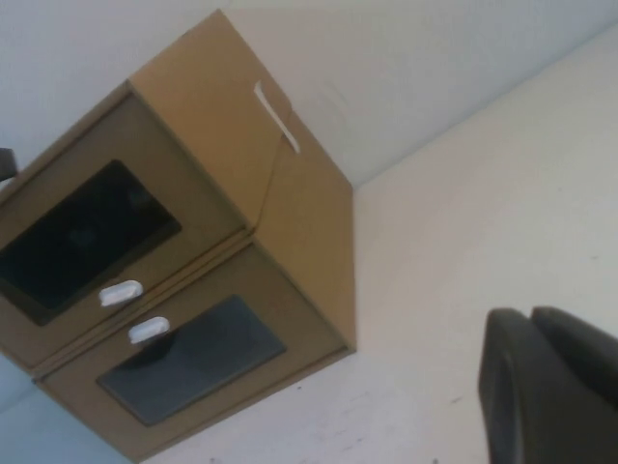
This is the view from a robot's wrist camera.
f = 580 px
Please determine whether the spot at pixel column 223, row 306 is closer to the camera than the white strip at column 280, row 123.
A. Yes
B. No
A
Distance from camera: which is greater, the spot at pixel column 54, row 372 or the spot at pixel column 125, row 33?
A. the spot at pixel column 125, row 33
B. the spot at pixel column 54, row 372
A
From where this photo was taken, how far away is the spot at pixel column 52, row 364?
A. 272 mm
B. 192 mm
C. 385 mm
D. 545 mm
D
